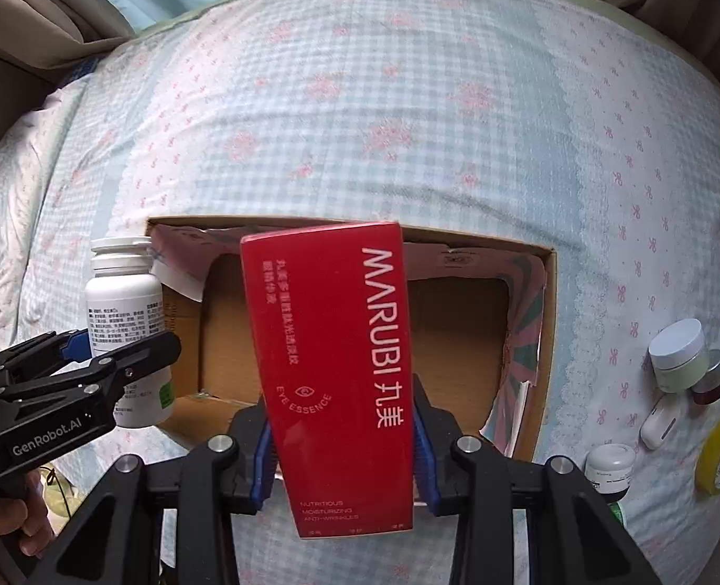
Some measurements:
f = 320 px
- Are the camera and the bed seen at x=394, y=100 separated by more than 5.3 inches? Return a boolean.
- True
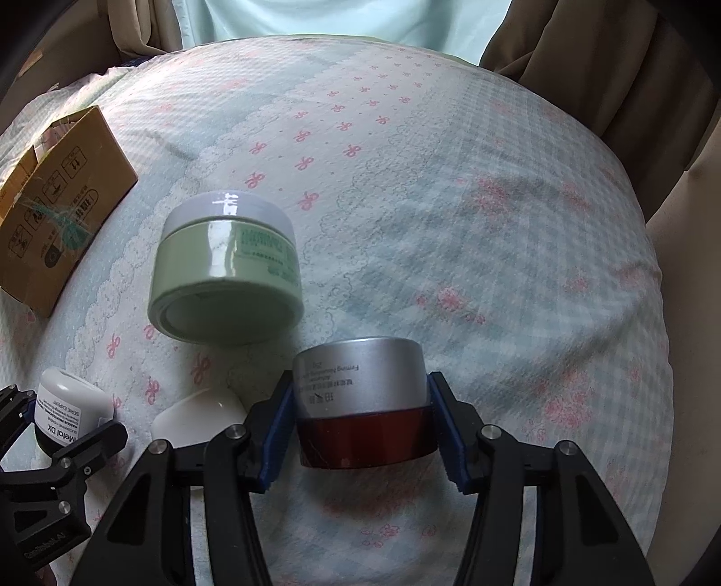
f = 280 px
- Are the camera and the red jar seen at x=363, y=406 separated by more than 2 inches? Return a boolean.
- True
